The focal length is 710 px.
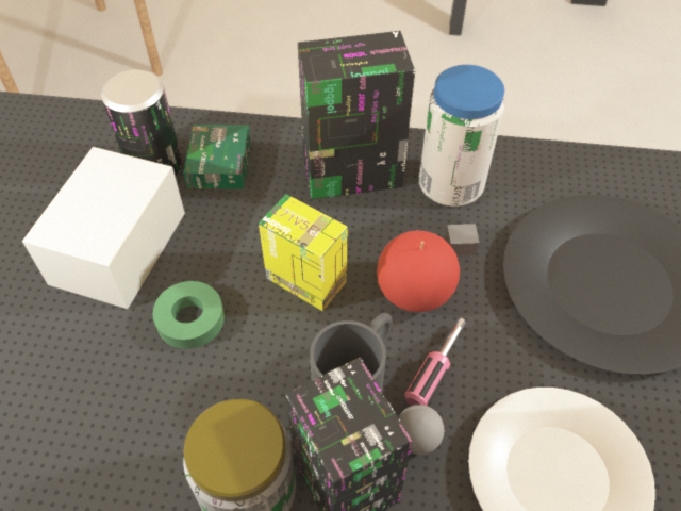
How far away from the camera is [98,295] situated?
72.8 cm

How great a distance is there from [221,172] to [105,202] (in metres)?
0.144

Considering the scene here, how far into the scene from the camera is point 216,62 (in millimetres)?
2045

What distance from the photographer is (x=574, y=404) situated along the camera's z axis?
657mm

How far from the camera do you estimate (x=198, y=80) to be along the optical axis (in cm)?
199.8

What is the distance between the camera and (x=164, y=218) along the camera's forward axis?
75.9cm

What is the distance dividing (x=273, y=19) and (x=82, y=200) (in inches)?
62.75

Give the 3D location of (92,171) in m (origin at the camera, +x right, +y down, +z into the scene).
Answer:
(-0.260, -0.088, 0.740)

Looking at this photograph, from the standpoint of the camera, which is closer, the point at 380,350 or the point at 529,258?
the point at 380,350

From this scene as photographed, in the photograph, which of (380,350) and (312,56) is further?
(312,56)

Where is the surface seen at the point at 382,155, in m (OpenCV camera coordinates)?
(0.046, -0.109, 0.782)

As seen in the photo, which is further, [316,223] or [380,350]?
[316,223]

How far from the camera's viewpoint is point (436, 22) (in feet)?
7.070

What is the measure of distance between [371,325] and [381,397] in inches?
4.82

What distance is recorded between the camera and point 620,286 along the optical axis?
0.745 meters

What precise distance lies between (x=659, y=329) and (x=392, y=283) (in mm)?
273

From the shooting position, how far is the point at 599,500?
24.15 inches
